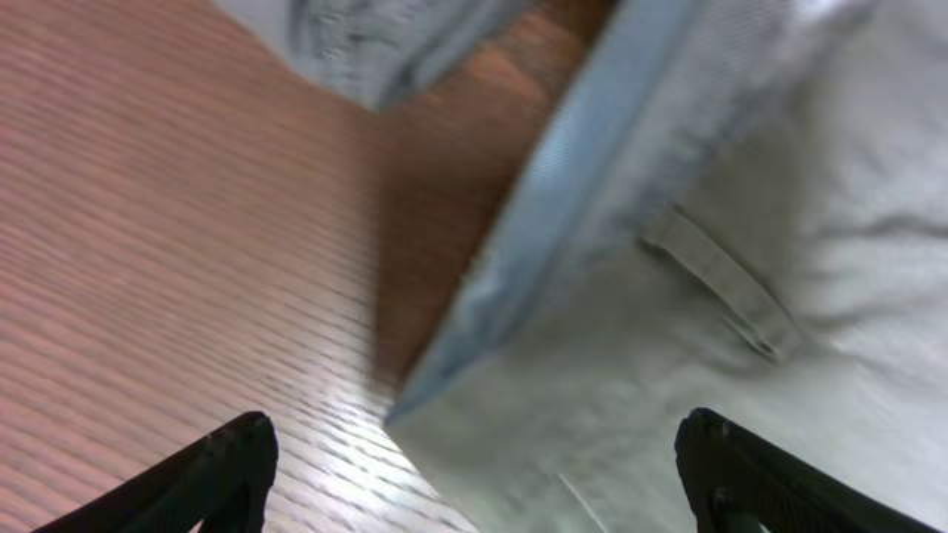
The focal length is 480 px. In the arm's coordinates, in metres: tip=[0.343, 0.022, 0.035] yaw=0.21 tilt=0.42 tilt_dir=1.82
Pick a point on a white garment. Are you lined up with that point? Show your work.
White garment: pixel (538, 441)
Spot straight below the gripper: (477, 379)
Error right in the picture ≈ 0.018 m
Error up in the picture ≈ -0.017 m
Picture right, in the arm's axes = (cos(yaw), sin(yaw)) = (cos(0.21), sin(0.21)) = (0.978, 0.208)
Picture up, in the arm's axes = (-sin(yaw), cos(yaw)) = (-0.208, 0.978)
Move = error right × picture right + error up × picture up = 0.018 × (0.978, 0.208) + (-0.017) × (-0.208, 0.978) = (0.021, -0.013) m
New position = tip + move = (0.343, 0.022) + (0.021, -0.013) = (0.364, 0.009) m
Distance to move = √(0.021² + (-0.013)²) = 0.025 m
Lined up (within 0.02 m)? 0.025 ≥ 0.02, so no
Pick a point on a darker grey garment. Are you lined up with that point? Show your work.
Darker grey garment: pixel (374, 49)
Spot straight below the gripper: (477, 379)
Error right in the picture ≈ -0.024 m
Error up in the picture ≈ 0.083 m
Picture right, in the arm's axes = (cos(yaw), sin(yaw)) = (cos(0.21), sin(0.21)) = (0.978, 0.208)
Picture up, in the arm's axes = (-sin(yaw), cos(yaw)) = (-0.208, 0.978)
Move = error right × picture right + error up × picture up = -0.024 × (0.978, 0.208) + 0.083 × (-0.208, 0.978) = (-0.041, 0.076) m
New position = tip + move = (0.343, 0.022) + (-0.041, 0.076) = (0.302, 0.098) m
Distance to move = √((-0.041)² + 0.076²) = 0.086 m
Lined up (within 0.02 m)? 0.086 ≥ 0.02, so no
